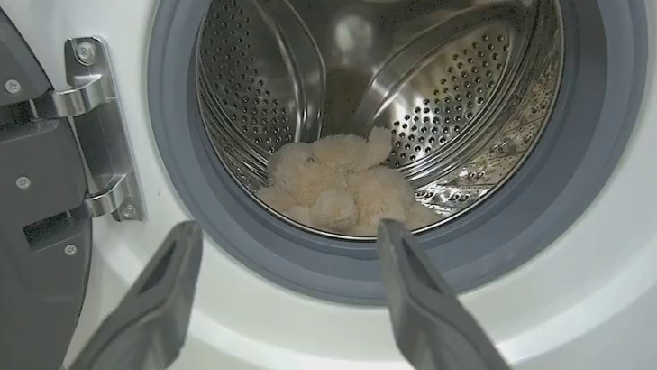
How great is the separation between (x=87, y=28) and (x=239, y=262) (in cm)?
20.8

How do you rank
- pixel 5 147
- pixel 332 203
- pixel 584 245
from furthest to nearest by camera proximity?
pixel 332 203 → pixel 584 245 → pixel 5 147

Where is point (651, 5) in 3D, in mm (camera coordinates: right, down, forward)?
(200, -111, 286)

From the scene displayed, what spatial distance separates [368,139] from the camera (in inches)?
23.00

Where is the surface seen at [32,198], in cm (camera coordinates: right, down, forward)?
(-18.4, 0.9, 26.0)

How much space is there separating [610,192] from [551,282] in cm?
8.7

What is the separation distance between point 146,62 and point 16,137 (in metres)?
0.097

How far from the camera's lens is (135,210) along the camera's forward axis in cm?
34.3

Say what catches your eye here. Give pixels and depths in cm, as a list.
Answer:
- plush toy (342,189): 53.2 cm

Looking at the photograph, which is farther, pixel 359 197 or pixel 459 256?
pixel 359 197

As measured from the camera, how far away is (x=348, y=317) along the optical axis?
15.70 inches

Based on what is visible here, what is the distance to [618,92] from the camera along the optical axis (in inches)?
12.05

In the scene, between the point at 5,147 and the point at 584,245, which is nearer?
the point at 5,147

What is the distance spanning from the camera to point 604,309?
372 millimetres

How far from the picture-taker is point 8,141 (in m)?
0.242

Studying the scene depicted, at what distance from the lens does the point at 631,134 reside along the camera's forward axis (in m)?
0.326

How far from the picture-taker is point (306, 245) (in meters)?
0.445

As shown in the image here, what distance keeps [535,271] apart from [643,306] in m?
0.088
